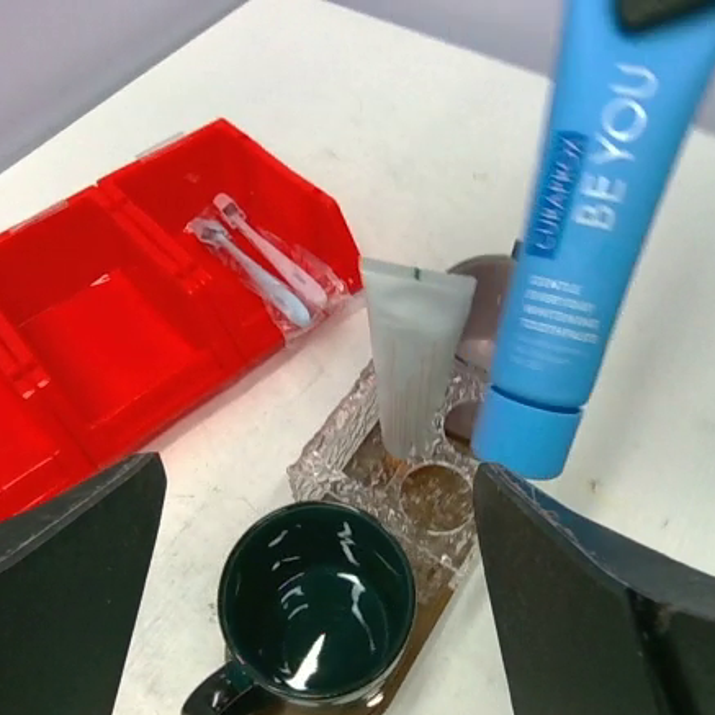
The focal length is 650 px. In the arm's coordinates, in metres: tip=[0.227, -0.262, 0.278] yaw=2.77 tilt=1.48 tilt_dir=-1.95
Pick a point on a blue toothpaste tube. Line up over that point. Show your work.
Blue toothpaste tube: at (629, 89)
Going straight down, the gripper lands at: (333, 673)
Gap right in the picture ≈ 0.079 m
Gap up in the picture ≈ 0.086 m
Picture right, in the arm's axes = (cos(yaw), sin(yaw)) = (cos(2.77), sin(2.77)) = (-0.932, 0.363)
Picture up, in the arm's axes = (-sin(yaw), cos(yaw)) = (-0.363, -0.932)
Move = gap right · picture right + gap up · picture up = 0.079 · (-0.932, 0.363) + 0.086 · (-0.363, -0.932) = (-0.105, -0.051) m
New position = tip + move = (0.227, -0.262) + (-0.105, -0.051) = (0.122, -0.313) m
Distance to move = √((-0.105)² + (-0.051)²) = 0.117 m
Lined up to begin with (within 0.02 m)? 0.117 ≥ 0.02, so no
